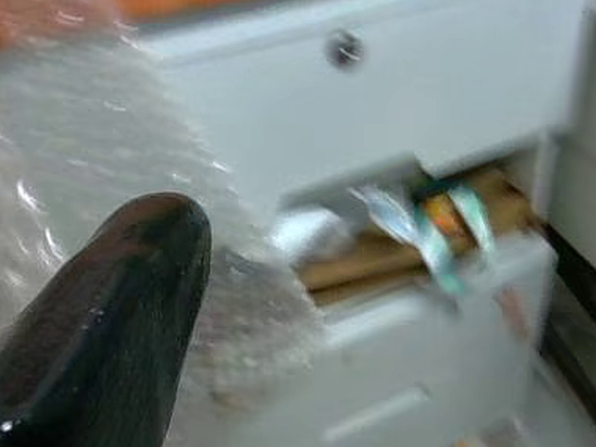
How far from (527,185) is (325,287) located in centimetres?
21.6

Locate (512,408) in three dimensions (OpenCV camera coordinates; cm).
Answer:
(28.0, 24.3, 81.7)

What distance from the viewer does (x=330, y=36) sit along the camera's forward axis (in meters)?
0.407

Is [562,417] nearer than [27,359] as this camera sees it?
No

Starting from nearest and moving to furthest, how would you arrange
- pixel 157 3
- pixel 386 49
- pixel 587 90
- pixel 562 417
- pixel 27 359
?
pixel 27 359
pixel 157 3
pixel 386 49
pixel 587 90
pixel 562 417

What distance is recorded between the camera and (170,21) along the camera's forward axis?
358 millimetres

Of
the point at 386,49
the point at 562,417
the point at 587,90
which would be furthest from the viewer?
the point at 562,417

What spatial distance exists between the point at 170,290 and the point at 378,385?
595 millimetres

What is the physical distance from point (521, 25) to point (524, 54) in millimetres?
25

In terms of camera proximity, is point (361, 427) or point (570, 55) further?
point (361, 427)

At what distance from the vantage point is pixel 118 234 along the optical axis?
3.26 inches

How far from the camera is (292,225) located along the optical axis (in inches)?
19.64

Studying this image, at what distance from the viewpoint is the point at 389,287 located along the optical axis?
57.8cm

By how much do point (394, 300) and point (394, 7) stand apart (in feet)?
0.918

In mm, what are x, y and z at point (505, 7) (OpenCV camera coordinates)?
(149, -156, 438)

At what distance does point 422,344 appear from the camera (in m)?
0.637

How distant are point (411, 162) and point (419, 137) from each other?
0.94 inches

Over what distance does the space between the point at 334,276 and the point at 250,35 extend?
234mm

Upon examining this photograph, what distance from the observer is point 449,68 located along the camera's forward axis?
0.453m

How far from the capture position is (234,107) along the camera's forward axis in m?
0.411

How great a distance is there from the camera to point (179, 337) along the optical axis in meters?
0.092

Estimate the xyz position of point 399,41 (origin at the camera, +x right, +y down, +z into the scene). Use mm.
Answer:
(69, -125, 426)

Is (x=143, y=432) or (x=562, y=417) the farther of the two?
(x=562, y=417)
